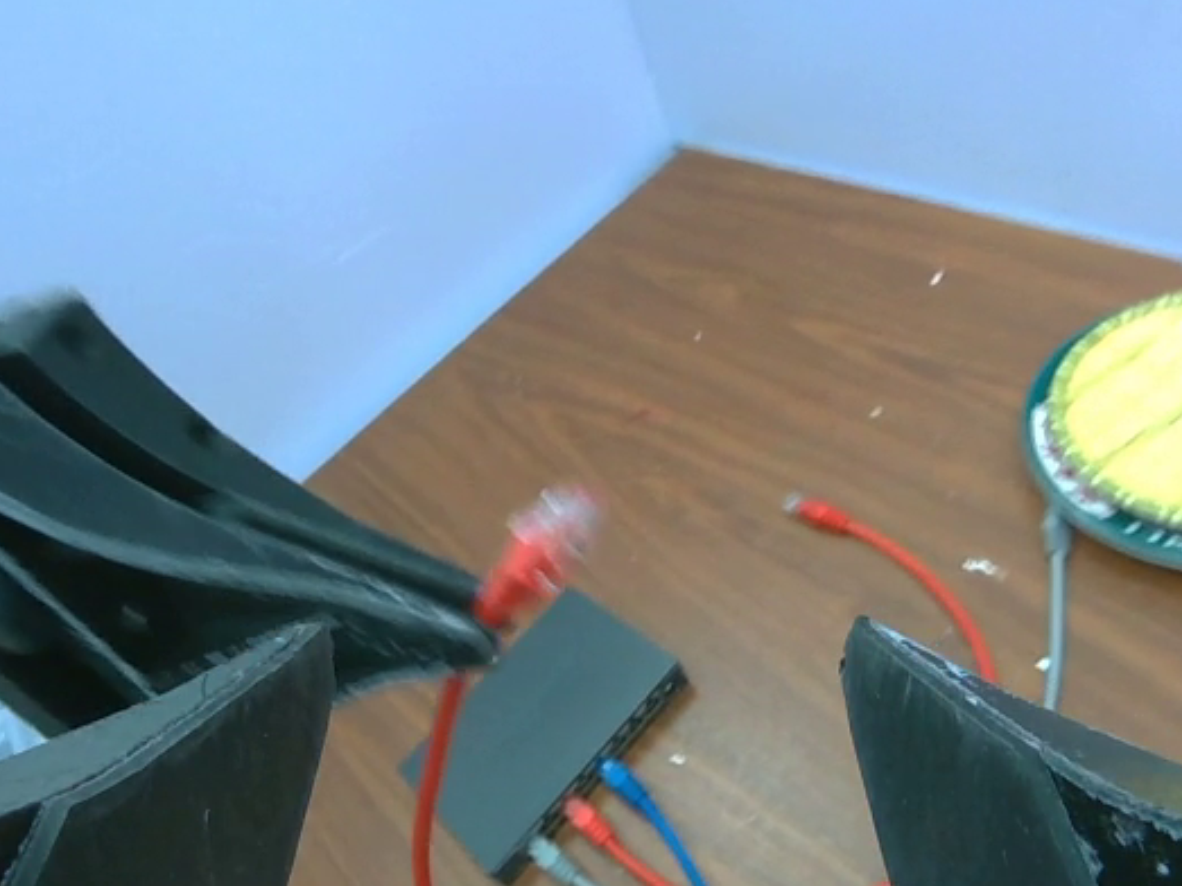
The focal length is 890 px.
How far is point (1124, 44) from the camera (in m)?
0.53
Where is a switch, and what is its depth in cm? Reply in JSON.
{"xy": [541, 735], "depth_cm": 52.1}
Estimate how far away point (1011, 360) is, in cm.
59.0
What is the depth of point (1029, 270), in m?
0.63
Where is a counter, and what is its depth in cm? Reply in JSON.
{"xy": [801, 340], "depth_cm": 67.4}
